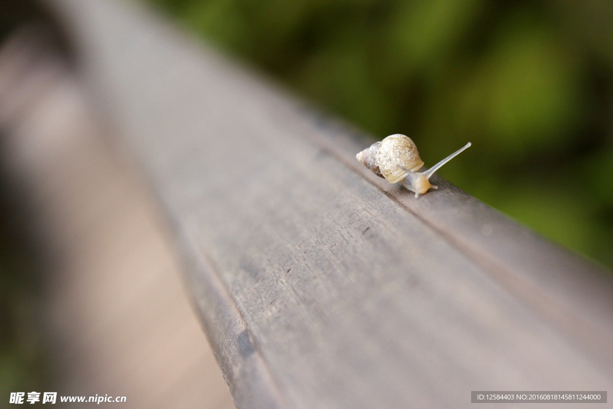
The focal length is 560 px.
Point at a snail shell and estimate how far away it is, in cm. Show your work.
Location: (391, 157)
Endpoints: (357, 159), (418, 156)
Apparent size = sqrt((418 - 357)^2 + (159 - 156)^2) = 61 px
Actual size: about 1.1 cm
Depth = focal length * actual size / apparent size = 560 * 1.1 / 61 = 10.1 cm
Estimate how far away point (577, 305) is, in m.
0.060
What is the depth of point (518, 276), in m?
0.063
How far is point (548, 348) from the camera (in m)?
0.058
